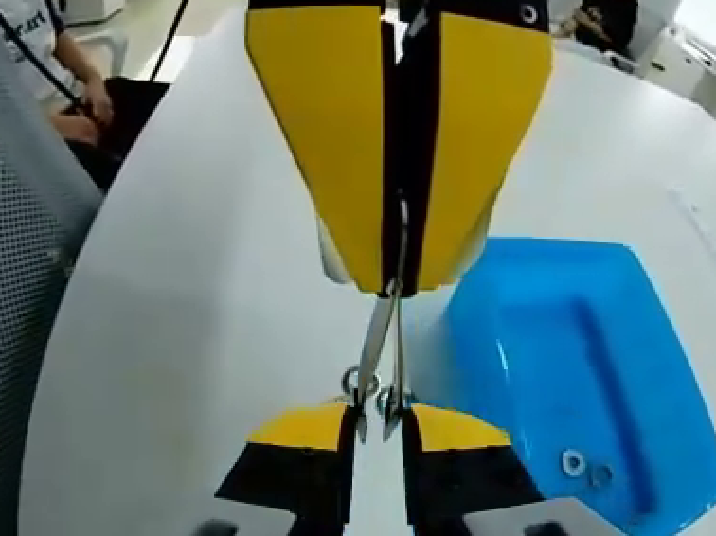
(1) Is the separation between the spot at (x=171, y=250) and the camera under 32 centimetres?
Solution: yes
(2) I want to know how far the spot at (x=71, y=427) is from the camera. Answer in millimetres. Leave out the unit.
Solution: 147
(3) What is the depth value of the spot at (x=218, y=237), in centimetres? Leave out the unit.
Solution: 23.5
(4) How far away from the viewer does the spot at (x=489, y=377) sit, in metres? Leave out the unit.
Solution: 0.166
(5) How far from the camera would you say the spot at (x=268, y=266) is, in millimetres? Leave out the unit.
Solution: 229
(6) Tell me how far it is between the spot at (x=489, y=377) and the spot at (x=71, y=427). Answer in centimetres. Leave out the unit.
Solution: 20.0
